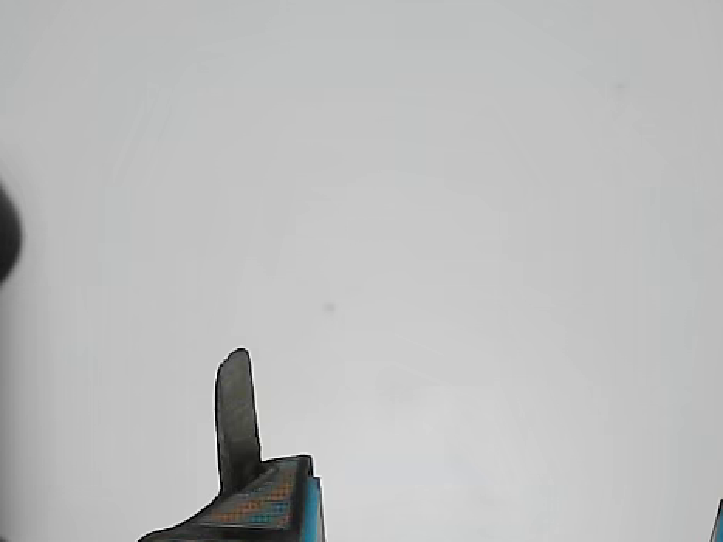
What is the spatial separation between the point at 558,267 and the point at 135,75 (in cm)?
15.8

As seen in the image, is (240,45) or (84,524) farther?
(240,45)

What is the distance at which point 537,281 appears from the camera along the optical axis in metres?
0.312

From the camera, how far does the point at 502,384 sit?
0.299 metres

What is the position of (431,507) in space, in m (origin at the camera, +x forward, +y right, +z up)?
(0.284, 0.019, -0.064)

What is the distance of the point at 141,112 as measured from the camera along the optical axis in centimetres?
34.9

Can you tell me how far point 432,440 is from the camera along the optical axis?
0.293 metres

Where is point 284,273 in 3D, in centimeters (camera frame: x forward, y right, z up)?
(31.9, -2.3, -0.1)

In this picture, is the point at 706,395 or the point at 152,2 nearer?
the point at 706,395

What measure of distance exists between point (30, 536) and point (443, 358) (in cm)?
13.2

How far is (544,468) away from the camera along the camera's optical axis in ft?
0.941

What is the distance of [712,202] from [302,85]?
0.138m

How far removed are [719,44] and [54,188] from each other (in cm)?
23.1

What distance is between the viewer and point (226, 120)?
34.5 centimetres

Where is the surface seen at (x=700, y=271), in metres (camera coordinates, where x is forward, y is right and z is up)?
(0.309, 0.102, 0.000)

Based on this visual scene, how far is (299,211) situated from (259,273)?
0.078 ft

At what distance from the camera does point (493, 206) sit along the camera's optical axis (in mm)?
324

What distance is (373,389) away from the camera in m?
0.301

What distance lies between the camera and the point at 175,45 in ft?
1.185

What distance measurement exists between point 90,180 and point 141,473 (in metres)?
0.101
